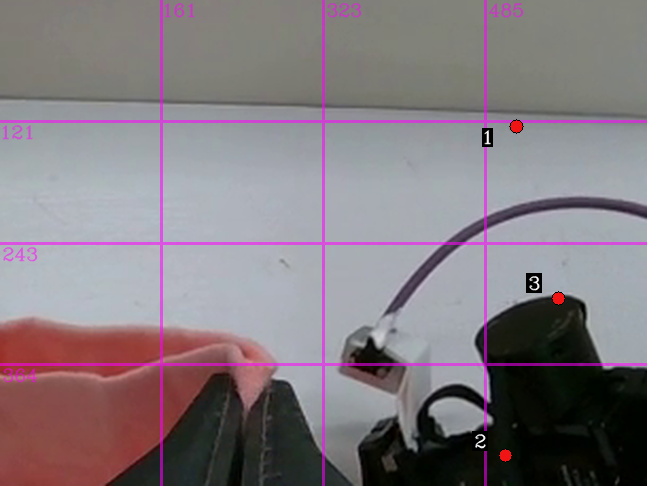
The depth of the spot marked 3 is 0.44 m.
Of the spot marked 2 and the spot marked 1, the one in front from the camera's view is the spot marked 2.
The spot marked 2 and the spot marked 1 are 0.48 m apart.
